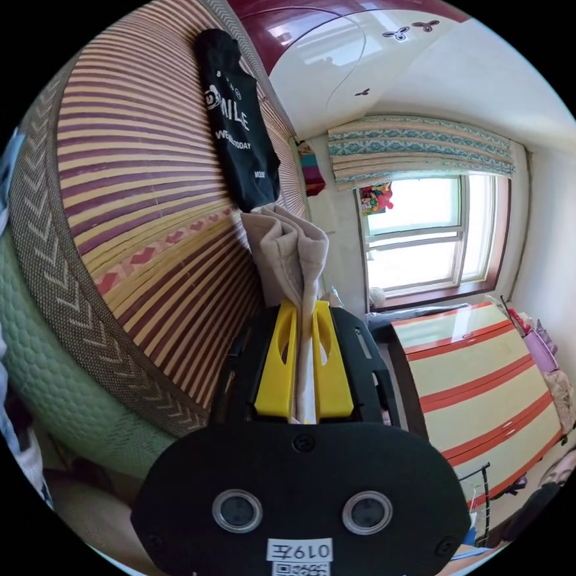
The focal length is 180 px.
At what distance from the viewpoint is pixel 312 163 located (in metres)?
1.89

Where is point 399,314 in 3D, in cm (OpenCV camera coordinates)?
(168.2, 37.8, 245.3)

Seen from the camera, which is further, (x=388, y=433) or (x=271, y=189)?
(x=271, y=189)

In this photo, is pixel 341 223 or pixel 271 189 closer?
pixel 271 189

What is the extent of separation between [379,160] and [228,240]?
7.350 ft

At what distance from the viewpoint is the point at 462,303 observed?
240.7cm

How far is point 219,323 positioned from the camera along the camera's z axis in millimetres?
242

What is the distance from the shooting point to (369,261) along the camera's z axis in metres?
2.72

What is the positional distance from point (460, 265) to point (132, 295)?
403.0 cm

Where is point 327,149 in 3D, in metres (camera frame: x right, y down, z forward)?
(0.443, -1.642, 1.795)

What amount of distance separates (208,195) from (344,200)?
2.24 m

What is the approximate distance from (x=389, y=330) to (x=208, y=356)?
292.4 centimetres

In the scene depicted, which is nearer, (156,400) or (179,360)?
(156,400)

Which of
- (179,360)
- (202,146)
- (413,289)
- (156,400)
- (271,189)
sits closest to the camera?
(156,400)

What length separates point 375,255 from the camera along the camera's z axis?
8.305 feet

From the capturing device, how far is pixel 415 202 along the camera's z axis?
2.21 m

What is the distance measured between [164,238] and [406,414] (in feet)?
9.17

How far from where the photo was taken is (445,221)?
7.346 feet

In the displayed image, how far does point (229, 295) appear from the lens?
11.07 inches

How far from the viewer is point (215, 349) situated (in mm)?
223

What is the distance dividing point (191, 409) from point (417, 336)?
2.68m

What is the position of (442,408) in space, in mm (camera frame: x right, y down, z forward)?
(1565, 1205, 1192)

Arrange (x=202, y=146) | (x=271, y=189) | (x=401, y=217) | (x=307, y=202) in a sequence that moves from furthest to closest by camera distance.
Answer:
(x=401, y=217) → (x=307, y=202) → (x=271, y=189) → (x=202, y=146)
